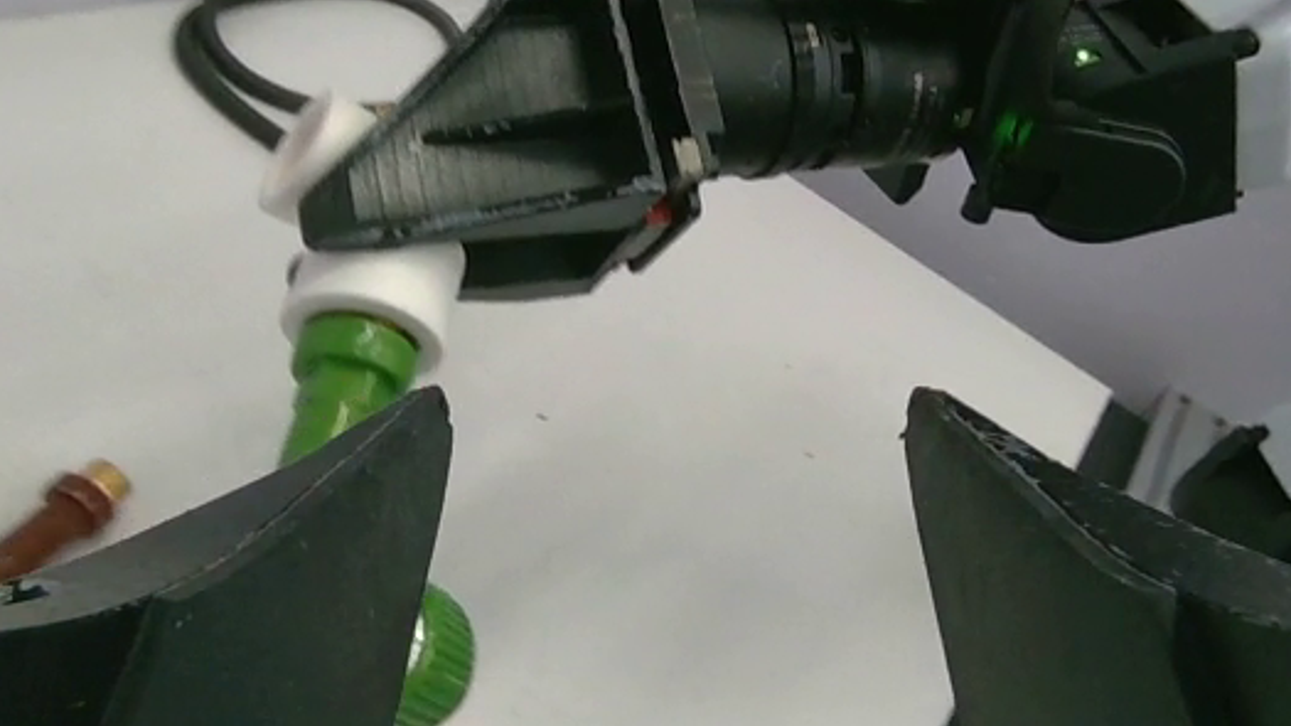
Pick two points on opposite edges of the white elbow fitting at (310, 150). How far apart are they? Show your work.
Physical size: about 3.1 cm
Edge pixels: (265, 207), (350, 102)
Size in pixels = sqrt((350 - 265)^2 + (207 - 102)^2) = 135 px
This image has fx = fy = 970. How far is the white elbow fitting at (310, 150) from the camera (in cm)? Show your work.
Depth = focal length * physical size / size in pixels = 970 * 3.1 / 135 = 22.3 cm
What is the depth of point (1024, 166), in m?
0.282
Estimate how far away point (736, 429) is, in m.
0.556
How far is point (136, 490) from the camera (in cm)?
39.7
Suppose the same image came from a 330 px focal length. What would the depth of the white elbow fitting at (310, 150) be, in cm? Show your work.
Depth = focal length * physical size / size in pixels = 330 * 3.1 / 135 = 7.6 cm
